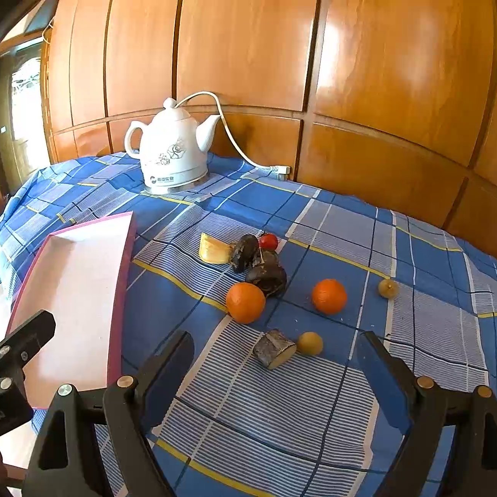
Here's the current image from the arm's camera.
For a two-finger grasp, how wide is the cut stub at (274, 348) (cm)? Around 3.2 cm, I'd say.
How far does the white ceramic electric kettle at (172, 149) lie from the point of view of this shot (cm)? 37.7 cm from the camera.
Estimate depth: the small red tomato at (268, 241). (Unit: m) Roughly 0.317 m.
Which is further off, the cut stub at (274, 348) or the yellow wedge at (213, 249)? The yellow wedge is the more distant one.
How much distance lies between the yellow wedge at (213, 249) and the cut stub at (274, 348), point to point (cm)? Looks like 15.0 cm.
